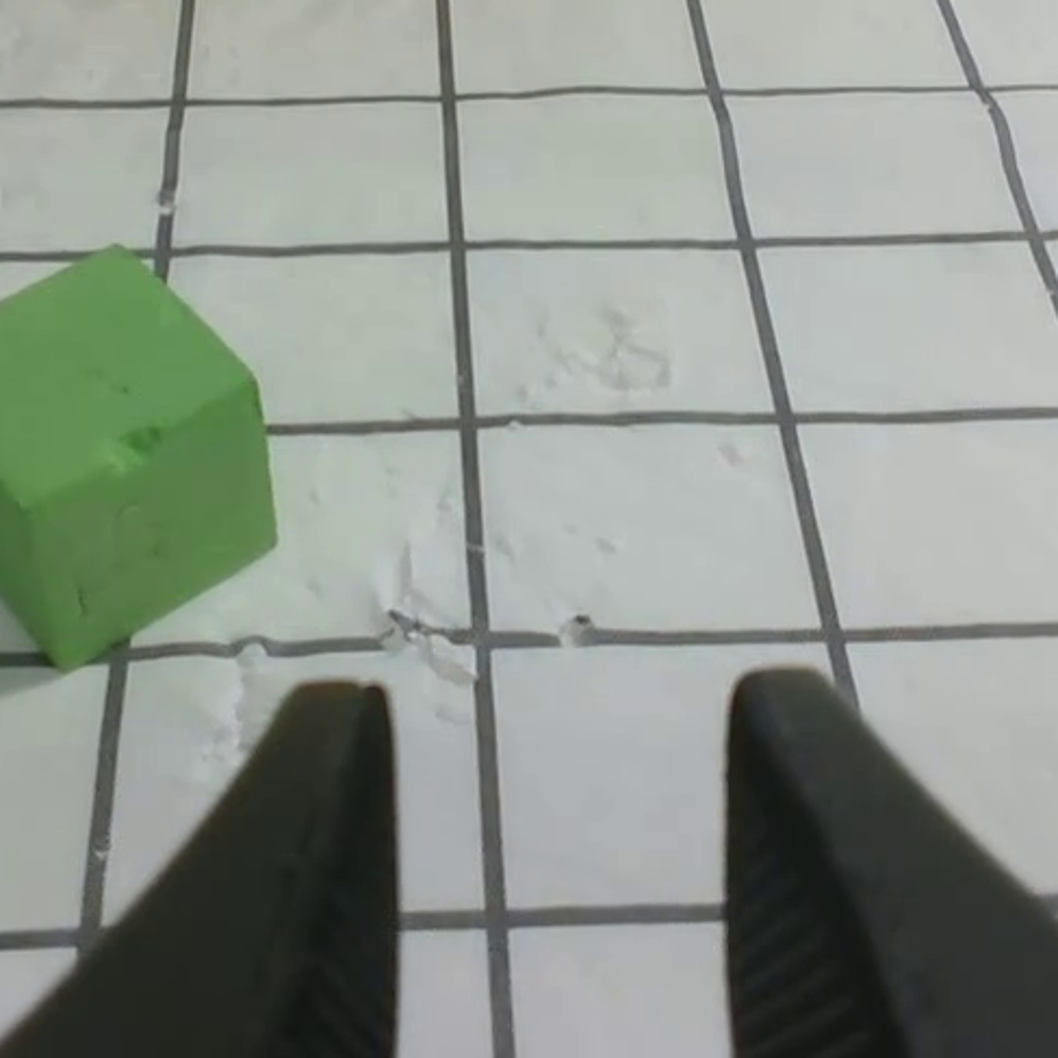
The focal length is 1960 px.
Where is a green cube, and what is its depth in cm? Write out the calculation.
Position in the image: (92, 452)
Edges: (4, 300), (192, 599)
Size in the image = √((192 − 4)² + (599 − 300)²) = 353 px
Real size ≈ 4.7 cm
Distance from the camera = focal length × real size ÷ size in the image = 1960 × 4.7 ÷ 353 = 26.1 cm
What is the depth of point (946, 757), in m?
0.25
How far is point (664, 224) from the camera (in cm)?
32.5
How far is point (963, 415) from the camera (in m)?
0.29
